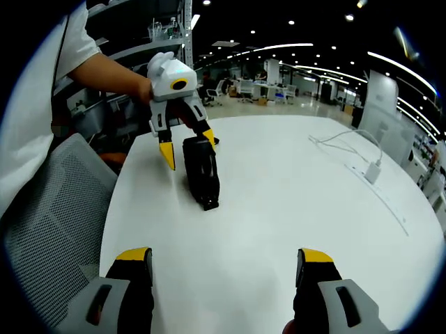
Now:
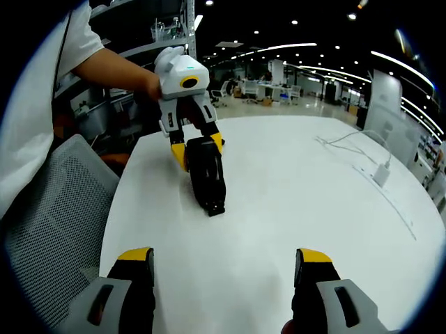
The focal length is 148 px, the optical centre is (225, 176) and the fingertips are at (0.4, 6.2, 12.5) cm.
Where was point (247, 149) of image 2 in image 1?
[241, 148]
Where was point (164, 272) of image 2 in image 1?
[162, 272]
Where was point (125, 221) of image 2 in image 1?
[124, 218]
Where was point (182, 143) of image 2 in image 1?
[170, 142]
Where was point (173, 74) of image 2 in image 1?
[165, 77]
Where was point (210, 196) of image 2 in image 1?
[204, 191]
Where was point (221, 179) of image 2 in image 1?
[215, 176]
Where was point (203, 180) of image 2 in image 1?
[199, 177]
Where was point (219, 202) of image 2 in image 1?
[213, 198]
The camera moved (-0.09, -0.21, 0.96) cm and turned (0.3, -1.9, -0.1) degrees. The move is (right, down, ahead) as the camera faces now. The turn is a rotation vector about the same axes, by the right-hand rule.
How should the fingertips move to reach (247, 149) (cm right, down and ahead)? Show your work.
Match in image 1: (241, 148)
Lens distortion: small
Corrected for the turn = (241, 148) rotated by (-0.3, 1.9, 0.1) degrees = (246, 149)
Parallax in x = 246 - 247 = -1 px, too small to triangulate
Depth by eye ~ 34.5 cm
Right of the camera ~ 5.4 cm
Down from the camera ~ -6.5 cm
From the fingertips = (right, down, depth) - fingertips = (5.4, -6.5, 34.5) - (0.4, 6.2, 12.5) = (5.0, -12.7, 22.0) cm
Between the fingers? no
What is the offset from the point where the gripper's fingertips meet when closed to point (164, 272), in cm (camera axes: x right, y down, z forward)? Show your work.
Match in image 1: (162, 272)
Lens distortion: too large to triangulate
Depth by eye ~ 13.4 cm
Right of the camera ~ -7.0 cm
Down from the camera ~ 11.1 cm
From the fingertips = (right, down, depth) - fingertips = (-7.0, 11.1, 13.4) - (0.4, 6.2, 12.5) = (-7.4, 4.9, 0.9) cm
Between the fingers? no
